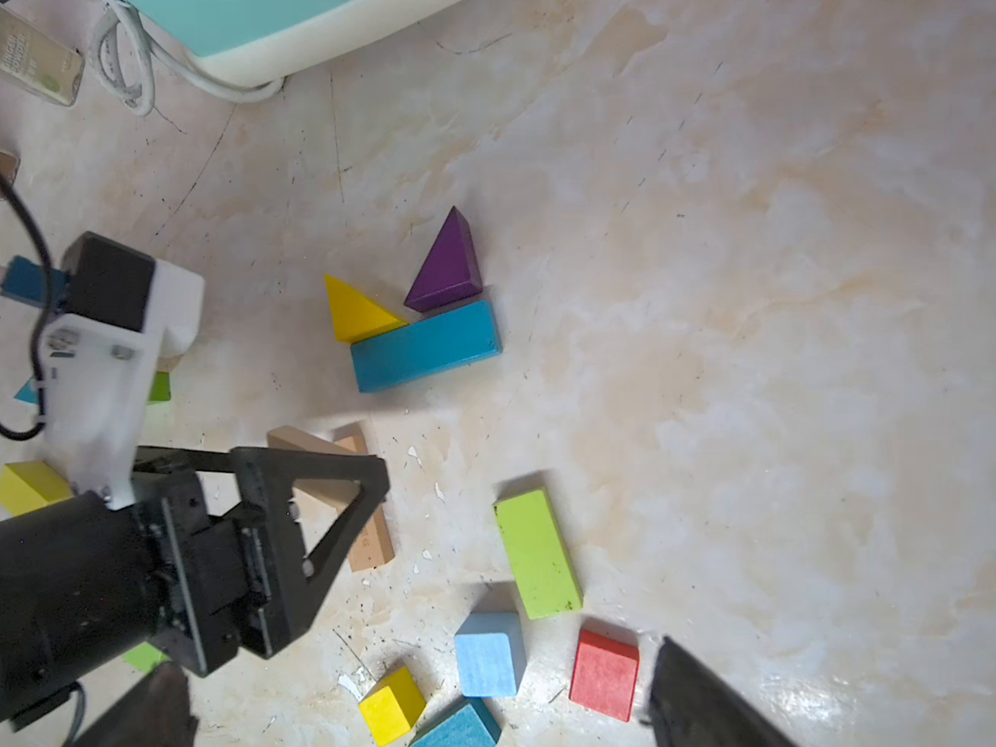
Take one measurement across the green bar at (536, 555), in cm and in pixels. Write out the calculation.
Real span ≈ 3.0 cm
Opposite edges: (510, 564), (563, 547)
Apparent span = sqrt((563 - 510)^2 + (564 - 547)^2) = 56 px
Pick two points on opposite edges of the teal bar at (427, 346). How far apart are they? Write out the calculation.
Real span ≈ 9.0 cm
Opposite edges: (355, 370), (494, 325)
Apparent span = sqrt((494 - 355)^2 + (370 - 325)^2) = 146 px
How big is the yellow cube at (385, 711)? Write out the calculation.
Real span ≈ 3.5 cm
Opposite edges: (366, 722), (420, 692)
Apparent span = sqrt((420 - 366)^2 + (722 - 692)^2) = 62 px
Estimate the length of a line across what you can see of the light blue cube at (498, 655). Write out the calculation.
Real span ≈ 3.6 cm
Opposite edges: (457, 655), (524, 655)
Apparent span = 524 - 457 = 67 px
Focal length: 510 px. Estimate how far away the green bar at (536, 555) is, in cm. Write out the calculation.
Depth = focal length * real span / apparent span = 510 * 3.0 / 56 = 27.3 cm
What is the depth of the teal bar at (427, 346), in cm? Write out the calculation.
Depth = focal length * real span / apparent span = 510 * 9.0 / 146 = 31.4 cm
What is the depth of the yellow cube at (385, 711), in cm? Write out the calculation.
Depth = focal length * real span / apparent span = 510 * 3.5 / 62 = 28.8 cm
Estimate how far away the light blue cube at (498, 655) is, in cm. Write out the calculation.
Depth = focal length * real span / apparent span = 510 * 3.6 / 67 = 27.4 cm
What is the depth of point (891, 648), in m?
0.23
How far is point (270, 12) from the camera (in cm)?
30.4
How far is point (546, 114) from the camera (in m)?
0.30
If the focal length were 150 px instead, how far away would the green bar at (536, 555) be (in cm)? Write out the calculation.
Depth = focal length * real span / apparent span = 150 * 3.0 / 56 = 8.0 cm
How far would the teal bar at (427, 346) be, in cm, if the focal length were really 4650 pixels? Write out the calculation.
Depth = focal length * real span / apparent span = 4650 * 9.0 / 146 = 286.6 cm
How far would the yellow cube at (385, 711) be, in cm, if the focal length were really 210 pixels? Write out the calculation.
Depth = focal length * real span / apparent span = 210 * 3.5 / 62 = 11.9 cm
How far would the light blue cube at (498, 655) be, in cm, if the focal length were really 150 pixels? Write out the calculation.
Depth = focal length * real span / apparent span = 150 * 3.6 / 67 = 8.1 cm
